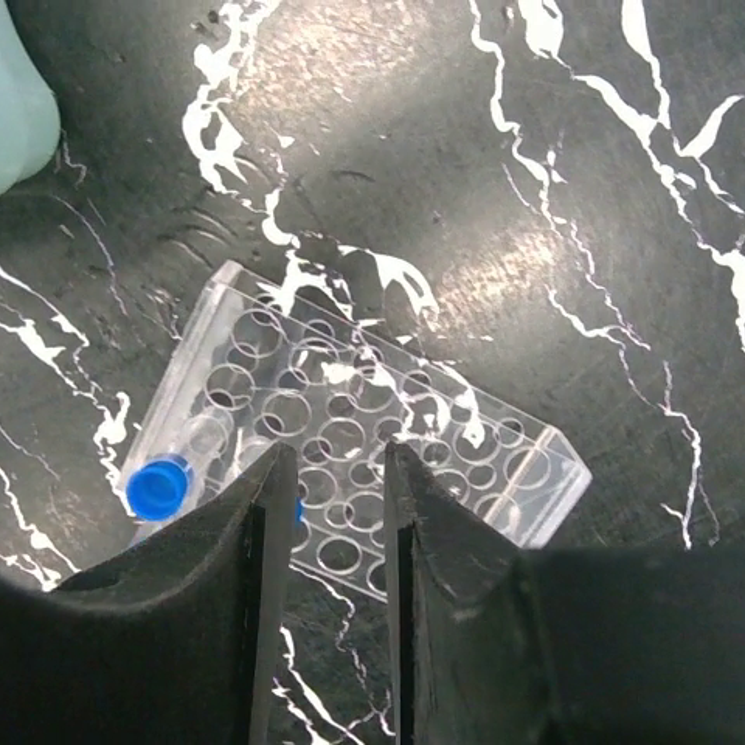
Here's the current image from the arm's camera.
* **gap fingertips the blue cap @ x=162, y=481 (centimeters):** 4
